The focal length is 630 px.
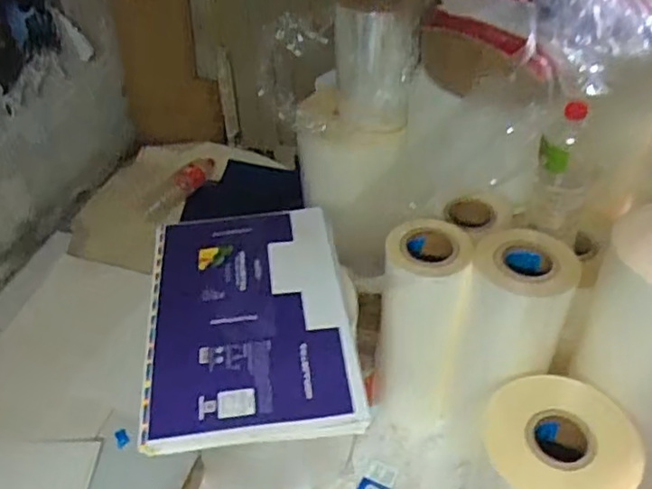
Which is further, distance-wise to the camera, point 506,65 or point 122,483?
point 122,483

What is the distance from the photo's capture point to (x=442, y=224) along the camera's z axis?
3.502 ft

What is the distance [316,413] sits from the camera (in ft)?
2.725

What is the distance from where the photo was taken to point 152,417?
0.829 metres

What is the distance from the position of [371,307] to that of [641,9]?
77.4 cm

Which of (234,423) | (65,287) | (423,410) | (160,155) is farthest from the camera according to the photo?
(160,155)

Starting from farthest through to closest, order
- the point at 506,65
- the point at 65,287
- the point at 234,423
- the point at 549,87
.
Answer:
the point at 65,287, the point at 506,65, the point at 549,87, the point at 234,423

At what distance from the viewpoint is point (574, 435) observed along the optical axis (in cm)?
91.5

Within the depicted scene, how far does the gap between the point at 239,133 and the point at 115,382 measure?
3.382ft

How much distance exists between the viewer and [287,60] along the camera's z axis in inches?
55.19

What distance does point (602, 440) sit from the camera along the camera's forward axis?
2.936ft

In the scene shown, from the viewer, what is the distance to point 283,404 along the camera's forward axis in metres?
0.837

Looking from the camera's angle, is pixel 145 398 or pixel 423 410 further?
pixel 423 410

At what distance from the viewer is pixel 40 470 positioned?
53.33 inches

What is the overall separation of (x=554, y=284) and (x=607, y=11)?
45.0cm

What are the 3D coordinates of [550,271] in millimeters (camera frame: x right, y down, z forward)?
(340, 40, 957)

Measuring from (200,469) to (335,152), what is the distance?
686 mm

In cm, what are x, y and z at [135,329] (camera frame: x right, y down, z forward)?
(-49.0, 21.9, 162.0)

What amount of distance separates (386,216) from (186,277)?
1.418 feet

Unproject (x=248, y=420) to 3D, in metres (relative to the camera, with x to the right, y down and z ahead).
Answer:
(-0.101, 0.231, 0.827)

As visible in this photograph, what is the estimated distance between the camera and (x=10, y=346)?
160.2cm

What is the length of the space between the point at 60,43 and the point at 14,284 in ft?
2.413

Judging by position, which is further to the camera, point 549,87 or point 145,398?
point 549,87
